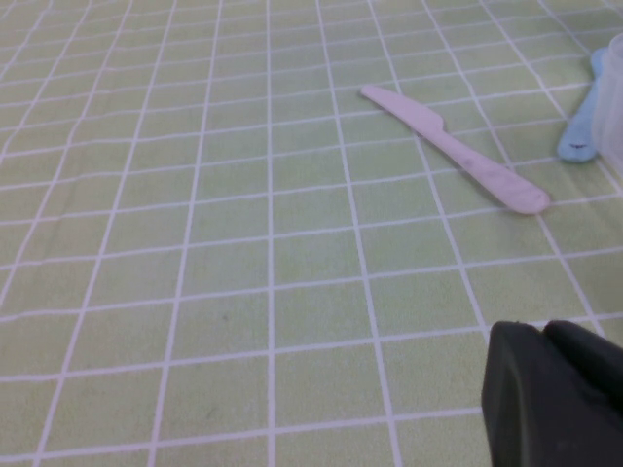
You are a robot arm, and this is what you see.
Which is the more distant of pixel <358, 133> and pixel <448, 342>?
pixel <358, 133>
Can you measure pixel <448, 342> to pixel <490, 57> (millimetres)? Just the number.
292
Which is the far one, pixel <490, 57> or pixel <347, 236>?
pixel <490, 57>
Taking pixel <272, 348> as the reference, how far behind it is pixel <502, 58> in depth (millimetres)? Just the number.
184
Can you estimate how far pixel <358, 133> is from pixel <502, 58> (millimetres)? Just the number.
146
